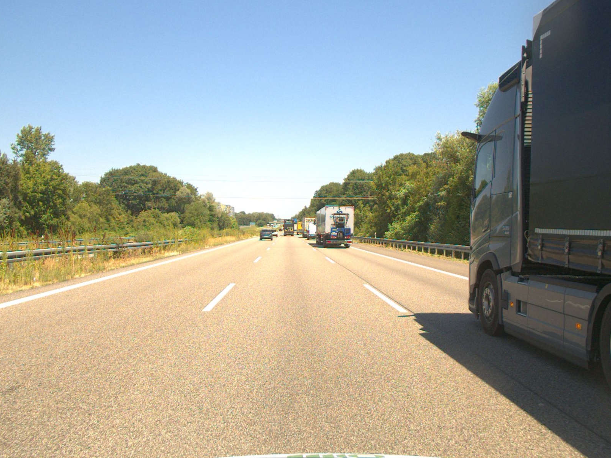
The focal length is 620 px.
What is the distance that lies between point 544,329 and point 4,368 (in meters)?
6.21

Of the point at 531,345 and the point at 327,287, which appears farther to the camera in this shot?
the point at 327,287

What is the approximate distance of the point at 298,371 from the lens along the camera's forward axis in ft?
22.0

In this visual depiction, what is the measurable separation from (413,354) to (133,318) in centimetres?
524

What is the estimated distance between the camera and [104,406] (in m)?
5.37

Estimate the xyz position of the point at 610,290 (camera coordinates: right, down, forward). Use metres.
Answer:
(3.17, 0.61, 6.43)

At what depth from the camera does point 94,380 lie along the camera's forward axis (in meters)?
6.32

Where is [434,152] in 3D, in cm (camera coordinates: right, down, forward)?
(1116, -631, 5338)

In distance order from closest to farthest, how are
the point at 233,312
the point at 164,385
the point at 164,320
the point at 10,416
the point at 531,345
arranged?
the point at 10,416 → the point at 164,385 → the point at 531,345 → the point at 164,320 → the point at 233,312

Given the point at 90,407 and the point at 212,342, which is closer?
the point at 90,407

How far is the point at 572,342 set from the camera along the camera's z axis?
21.9ft

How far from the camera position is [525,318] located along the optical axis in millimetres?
8076

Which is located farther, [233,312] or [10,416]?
[233,312]

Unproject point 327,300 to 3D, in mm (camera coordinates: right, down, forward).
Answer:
(487, 1512, 13763)

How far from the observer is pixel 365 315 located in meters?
11.1

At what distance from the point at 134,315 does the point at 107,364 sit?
404 cm

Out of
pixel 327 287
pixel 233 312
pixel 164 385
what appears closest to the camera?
pixel 164 385

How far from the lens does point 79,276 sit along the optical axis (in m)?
20.2

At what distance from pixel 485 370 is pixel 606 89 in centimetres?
307

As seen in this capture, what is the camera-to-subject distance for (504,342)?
867 cm

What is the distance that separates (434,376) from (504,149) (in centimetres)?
407

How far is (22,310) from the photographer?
11.6 meters

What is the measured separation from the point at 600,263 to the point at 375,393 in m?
2.54
